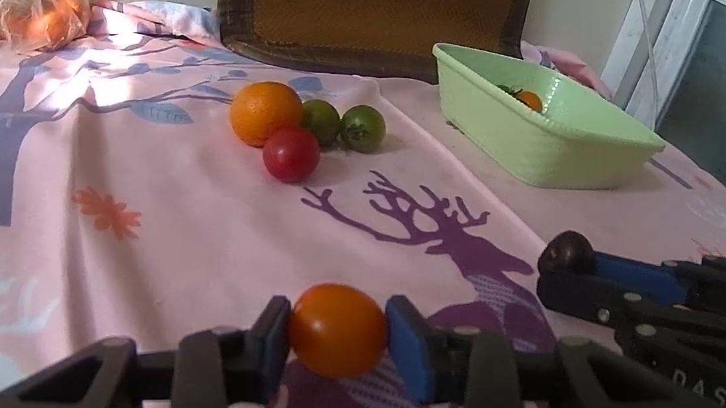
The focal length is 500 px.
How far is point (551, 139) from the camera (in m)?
0.30
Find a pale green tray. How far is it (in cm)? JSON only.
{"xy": [583, 142], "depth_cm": 30.1}
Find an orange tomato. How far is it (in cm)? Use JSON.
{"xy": [339, 334], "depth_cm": 13.6}
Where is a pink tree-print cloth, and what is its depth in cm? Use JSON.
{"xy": [9, 213], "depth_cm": 17.8}
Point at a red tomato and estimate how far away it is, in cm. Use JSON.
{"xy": [291, 151], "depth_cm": 24.8}
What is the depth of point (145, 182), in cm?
22.5
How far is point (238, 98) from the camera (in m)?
0.27
